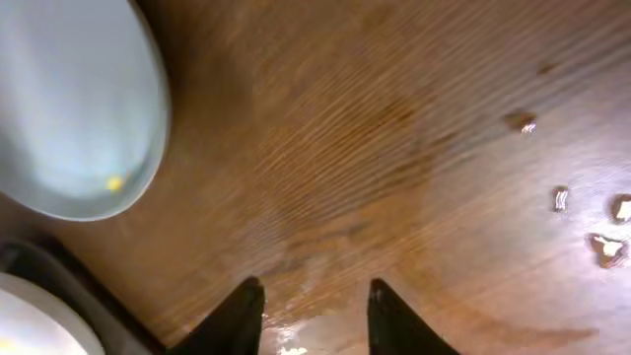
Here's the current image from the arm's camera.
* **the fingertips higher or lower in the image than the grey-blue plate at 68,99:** lower
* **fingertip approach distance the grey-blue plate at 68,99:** 15 centimetres
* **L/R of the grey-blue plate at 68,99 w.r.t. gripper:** left
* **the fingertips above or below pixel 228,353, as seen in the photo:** above
